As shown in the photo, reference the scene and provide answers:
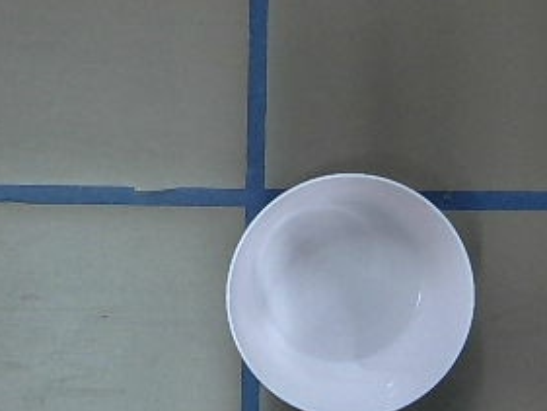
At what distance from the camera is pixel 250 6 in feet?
1.543

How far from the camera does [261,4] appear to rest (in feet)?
1.544

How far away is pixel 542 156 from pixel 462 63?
0.213ft

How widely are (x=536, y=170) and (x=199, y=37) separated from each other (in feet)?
0.623

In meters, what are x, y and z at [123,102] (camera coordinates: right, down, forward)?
(-0.079, -0.054, 0.475)

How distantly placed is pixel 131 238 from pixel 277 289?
0.268ft

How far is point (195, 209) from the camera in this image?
0.482 metres

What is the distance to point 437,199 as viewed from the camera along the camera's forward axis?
483 millimetres

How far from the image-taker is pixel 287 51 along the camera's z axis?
1.554ft

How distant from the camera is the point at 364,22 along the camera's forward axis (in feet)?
1.550

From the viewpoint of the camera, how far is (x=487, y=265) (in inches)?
19.17

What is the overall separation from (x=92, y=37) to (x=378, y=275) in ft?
0.639

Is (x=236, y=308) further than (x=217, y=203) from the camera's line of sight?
No

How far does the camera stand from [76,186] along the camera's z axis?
0.479 m

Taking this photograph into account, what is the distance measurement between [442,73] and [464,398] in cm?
17.4

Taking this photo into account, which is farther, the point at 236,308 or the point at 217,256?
the point at 217,256

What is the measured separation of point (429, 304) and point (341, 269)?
4.8 centimetres

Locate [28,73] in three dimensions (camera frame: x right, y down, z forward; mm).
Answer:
(-128, -69, 472)

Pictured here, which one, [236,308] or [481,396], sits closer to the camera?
[236,308]

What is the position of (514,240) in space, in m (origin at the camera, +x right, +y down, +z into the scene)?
(0.127, 0.018, 0.486)

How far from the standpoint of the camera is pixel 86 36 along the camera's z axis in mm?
471
